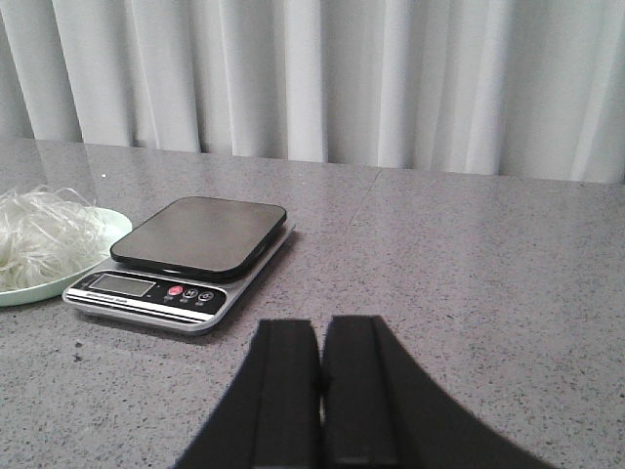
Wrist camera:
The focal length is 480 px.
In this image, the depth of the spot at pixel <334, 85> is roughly 73.6 cm.
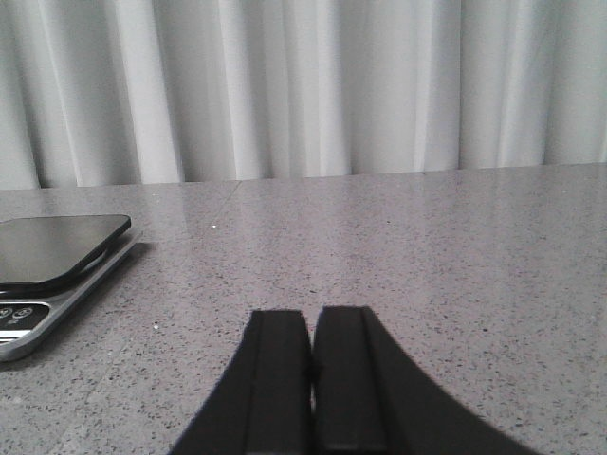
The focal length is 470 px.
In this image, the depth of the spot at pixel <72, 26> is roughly 66.3 cm.
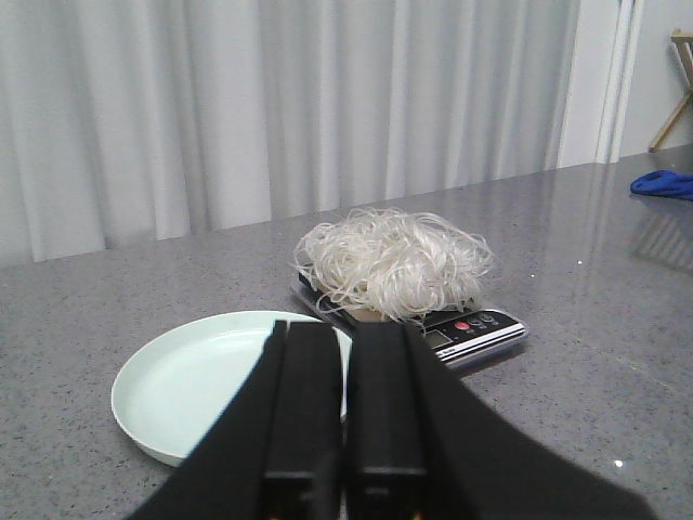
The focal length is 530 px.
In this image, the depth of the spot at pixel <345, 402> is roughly 9.8 cm.
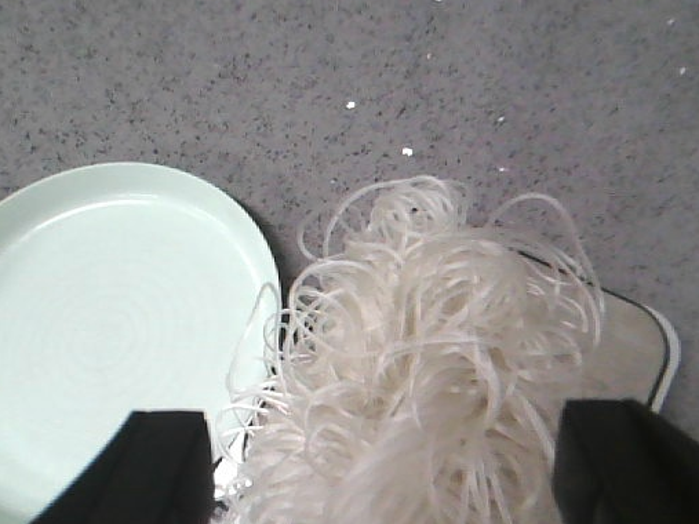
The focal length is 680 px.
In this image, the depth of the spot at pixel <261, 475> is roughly 22.9 cm.
